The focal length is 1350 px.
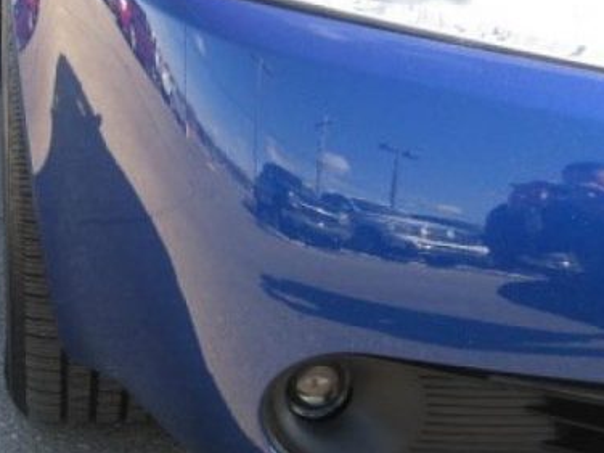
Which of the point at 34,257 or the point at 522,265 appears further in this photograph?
the point at 34,257

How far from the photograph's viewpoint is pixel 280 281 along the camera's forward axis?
1.40 meters

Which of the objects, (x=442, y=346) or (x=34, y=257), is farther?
(x=34, y=257)

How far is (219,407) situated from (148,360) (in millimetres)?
117

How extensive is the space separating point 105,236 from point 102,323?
0.40ft

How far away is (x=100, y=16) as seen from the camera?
1549mm

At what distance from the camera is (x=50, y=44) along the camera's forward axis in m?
1.69

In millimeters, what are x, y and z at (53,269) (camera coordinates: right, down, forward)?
(-319, 55, 1724)

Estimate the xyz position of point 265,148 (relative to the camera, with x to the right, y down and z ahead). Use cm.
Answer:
(-4, -8, 138)

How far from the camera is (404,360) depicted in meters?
1.43

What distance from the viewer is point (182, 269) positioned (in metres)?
1.48

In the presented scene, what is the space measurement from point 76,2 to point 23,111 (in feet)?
0.99

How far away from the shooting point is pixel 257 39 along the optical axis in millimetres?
1386

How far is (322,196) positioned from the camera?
137cm

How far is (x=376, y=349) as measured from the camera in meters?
1.42

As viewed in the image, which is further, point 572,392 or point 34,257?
point 34,257

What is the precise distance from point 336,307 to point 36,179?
0.55 m

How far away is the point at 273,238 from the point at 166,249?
16 centimetres

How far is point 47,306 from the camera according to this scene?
1.97 m

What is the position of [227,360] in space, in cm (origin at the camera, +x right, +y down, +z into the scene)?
(-8, 15, 150)

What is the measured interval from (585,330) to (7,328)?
1075 millimetres
